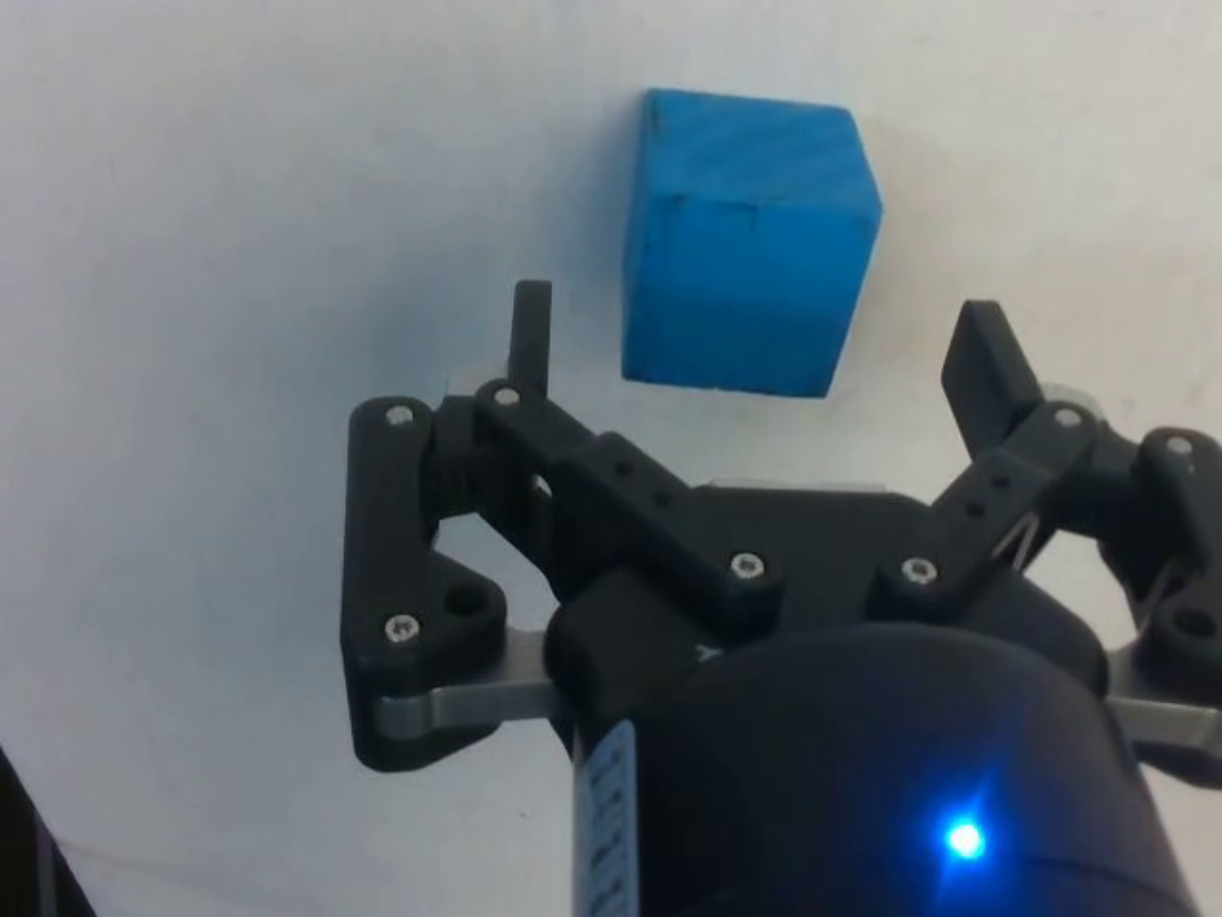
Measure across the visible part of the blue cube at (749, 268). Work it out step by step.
Actual size: about 6.7 cm
Edges: (737, 389), (766, 102)
Apparent size = sqrt((766 - 737)^2 + (389 - 102)^2) = 288 px
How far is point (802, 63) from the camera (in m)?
0.270
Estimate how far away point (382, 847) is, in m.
0.502
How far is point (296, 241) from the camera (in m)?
0.304
